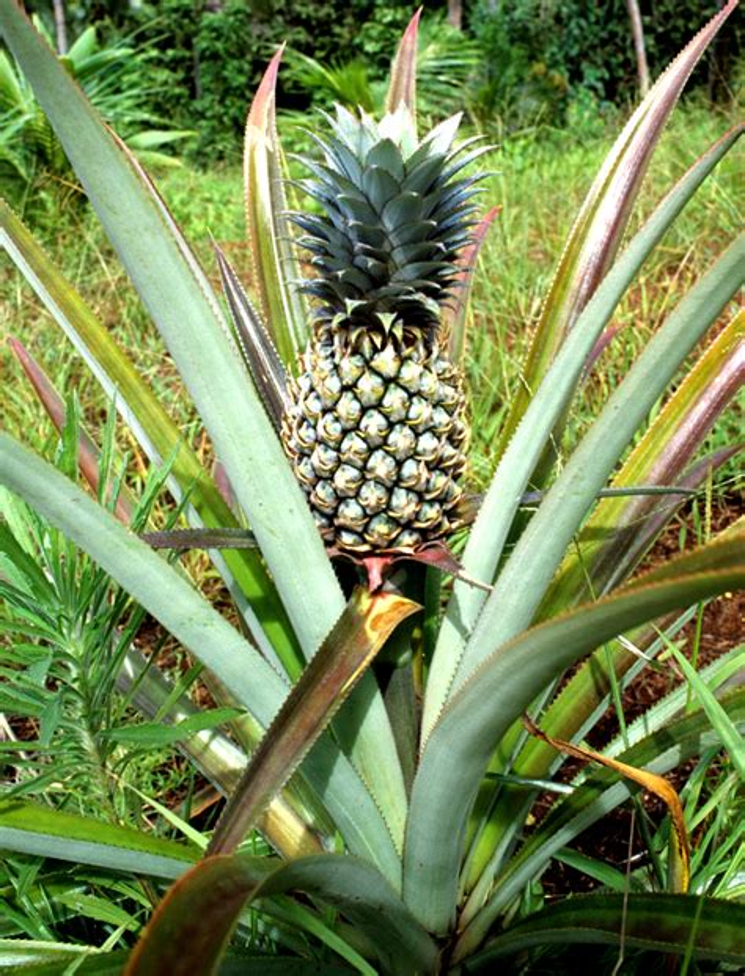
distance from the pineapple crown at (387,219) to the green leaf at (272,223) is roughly 201 millimetres
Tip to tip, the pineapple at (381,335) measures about 297 millimetres.
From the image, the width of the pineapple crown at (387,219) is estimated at 118 millimetres.
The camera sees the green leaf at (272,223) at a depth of 1144 millimetres.
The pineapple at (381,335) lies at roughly 965 millimetres from the camera.
